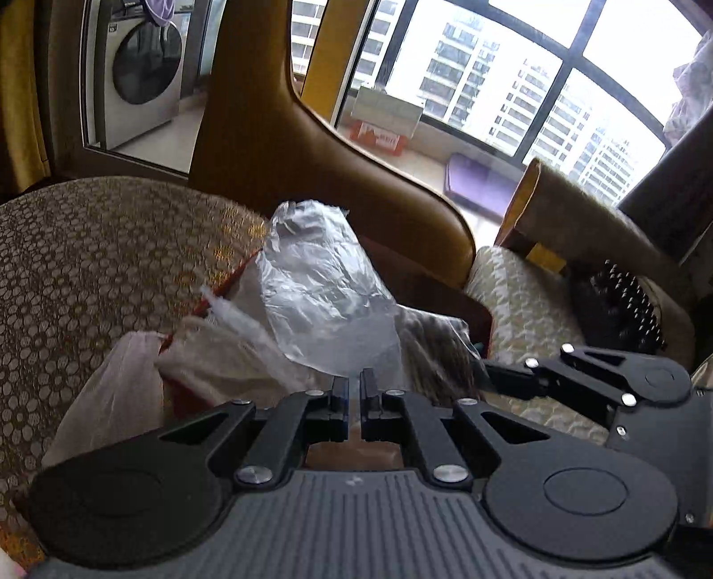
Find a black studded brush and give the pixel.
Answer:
(624, 307)

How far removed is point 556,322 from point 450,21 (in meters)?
2.043

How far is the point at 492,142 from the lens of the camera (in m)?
1.977

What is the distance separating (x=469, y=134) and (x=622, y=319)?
199.4cm

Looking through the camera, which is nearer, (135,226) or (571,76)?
(135,226)

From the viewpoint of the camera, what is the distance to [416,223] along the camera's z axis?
0.574 meters

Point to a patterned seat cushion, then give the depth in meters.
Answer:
(526, 307), 0.462 meters

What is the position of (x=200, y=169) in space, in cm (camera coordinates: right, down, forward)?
(-31.6, -26.0, 60.2)

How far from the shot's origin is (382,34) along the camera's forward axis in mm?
1645

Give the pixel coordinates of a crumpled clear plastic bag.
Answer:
[319, 285]

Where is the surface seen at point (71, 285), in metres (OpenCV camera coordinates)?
(-0.246, -0.008, 0.214)

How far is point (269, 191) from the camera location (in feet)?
1.926

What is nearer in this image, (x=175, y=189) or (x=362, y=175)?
(x=175, y=189)

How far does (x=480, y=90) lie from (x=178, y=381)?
7.579 feet

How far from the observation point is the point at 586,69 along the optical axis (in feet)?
4.554

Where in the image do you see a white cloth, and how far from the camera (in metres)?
(209, 356), 0.154 metres

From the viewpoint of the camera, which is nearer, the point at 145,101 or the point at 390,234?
the point at 390,234

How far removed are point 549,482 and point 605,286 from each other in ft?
1.789

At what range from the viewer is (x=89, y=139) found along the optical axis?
3.250ft

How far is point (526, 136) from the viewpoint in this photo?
187.0 cm

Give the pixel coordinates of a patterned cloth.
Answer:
(103, 267)

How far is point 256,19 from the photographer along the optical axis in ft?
1.346
